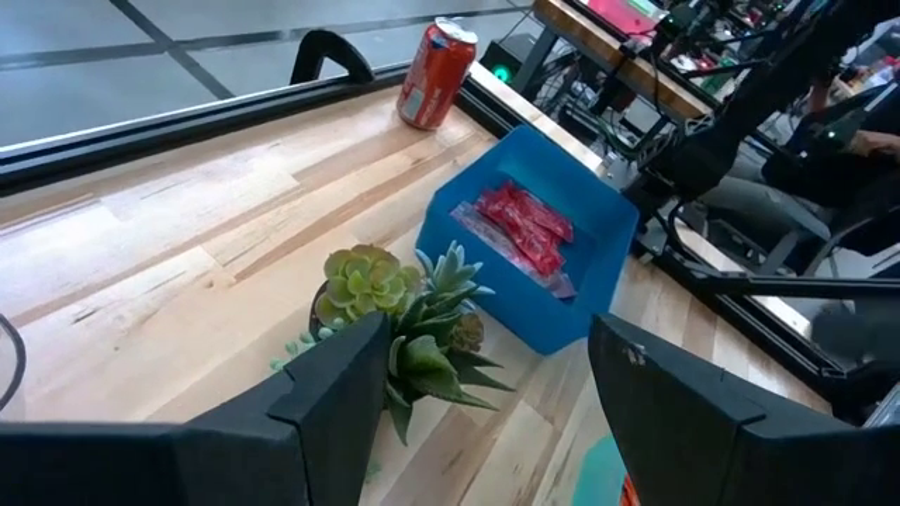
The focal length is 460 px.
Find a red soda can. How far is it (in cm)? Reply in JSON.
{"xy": [445, 55], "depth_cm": 51.8}
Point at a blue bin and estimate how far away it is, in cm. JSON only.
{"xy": [549, 321], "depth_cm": 39.5}
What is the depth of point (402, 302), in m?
0.285
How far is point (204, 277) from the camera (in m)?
0.328
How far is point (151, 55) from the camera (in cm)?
178.2
